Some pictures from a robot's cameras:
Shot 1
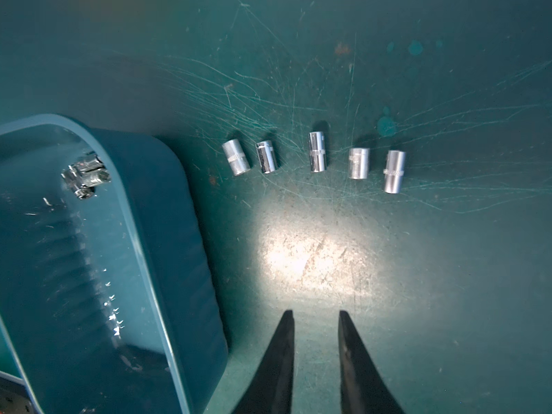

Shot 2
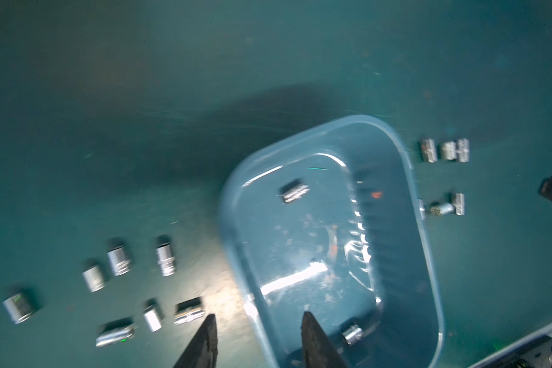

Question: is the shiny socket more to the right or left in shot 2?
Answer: left

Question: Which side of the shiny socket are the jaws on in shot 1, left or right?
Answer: left

